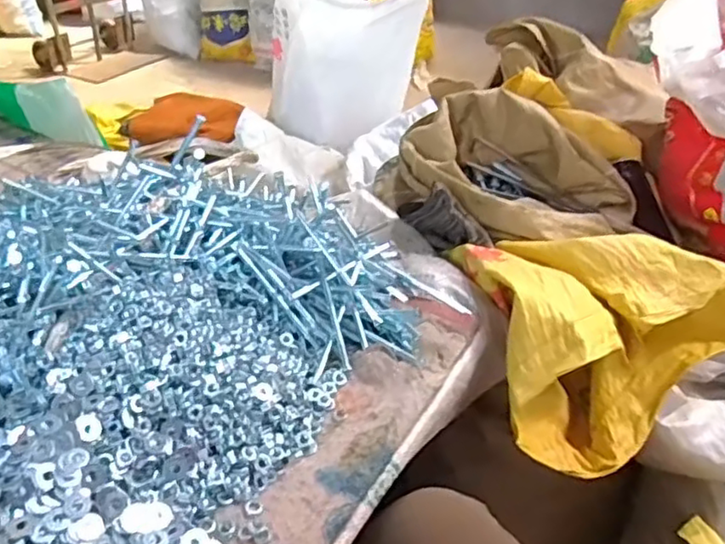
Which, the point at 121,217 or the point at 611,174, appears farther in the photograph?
the point at 611,174

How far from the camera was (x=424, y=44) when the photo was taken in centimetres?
278.1

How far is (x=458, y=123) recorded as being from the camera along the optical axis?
931mm

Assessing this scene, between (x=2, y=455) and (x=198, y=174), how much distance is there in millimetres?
355

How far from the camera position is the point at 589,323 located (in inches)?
24.99

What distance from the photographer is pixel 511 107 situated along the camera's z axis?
34.43 inches

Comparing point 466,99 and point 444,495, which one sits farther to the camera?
point 466,99

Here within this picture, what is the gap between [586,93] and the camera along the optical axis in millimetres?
1055

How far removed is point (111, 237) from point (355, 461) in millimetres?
330

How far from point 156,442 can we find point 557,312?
0.383 metres

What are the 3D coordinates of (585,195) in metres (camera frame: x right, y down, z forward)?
(0.291, -0.102, 0.854)

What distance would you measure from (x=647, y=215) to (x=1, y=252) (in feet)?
2.594

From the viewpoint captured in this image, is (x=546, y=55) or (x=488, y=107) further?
(x=546, y=55)

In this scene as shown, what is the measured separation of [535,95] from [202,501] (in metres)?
0.756

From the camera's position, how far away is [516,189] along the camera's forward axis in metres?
0.896

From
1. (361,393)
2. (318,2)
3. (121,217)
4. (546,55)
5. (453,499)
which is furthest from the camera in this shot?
(318,2)

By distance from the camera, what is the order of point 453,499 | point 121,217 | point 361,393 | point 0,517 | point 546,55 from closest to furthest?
1. point 0,517
2. point 453,499
3. point 361,393
4. point 121,217
5. point 546,55

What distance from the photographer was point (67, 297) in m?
0.578

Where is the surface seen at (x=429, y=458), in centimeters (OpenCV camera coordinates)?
(8.7, 24.8, 87.0)

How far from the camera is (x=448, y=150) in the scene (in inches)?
34.96

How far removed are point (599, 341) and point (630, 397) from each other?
0.140 meters

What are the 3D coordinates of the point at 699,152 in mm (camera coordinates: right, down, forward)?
(435, -157, 853)

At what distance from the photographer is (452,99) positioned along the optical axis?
89.3cm
